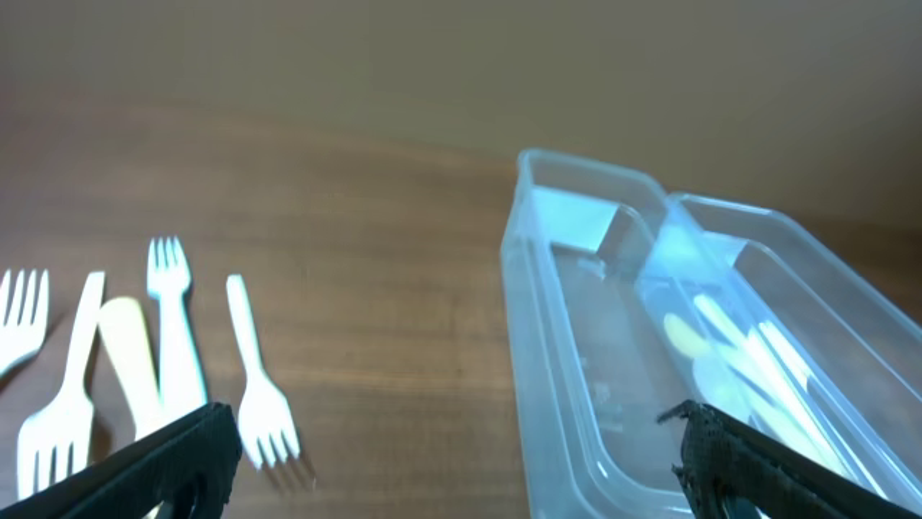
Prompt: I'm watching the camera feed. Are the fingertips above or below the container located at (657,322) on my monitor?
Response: below

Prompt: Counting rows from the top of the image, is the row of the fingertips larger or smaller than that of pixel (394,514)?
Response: smaller

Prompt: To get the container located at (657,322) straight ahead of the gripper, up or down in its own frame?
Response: down

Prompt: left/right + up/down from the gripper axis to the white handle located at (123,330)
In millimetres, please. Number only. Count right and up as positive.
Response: [-205, -89]

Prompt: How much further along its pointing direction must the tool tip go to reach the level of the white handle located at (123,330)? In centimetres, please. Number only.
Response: 16.2

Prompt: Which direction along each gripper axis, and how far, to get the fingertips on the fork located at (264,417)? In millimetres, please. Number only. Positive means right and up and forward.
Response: [-110, -121, 125]

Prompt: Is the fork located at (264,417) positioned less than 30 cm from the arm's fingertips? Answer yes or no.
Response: yes

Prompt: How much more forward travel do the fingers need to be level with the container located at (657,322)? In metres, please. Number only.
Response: 0.274

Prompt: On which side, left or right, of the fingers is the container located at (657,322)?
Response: right

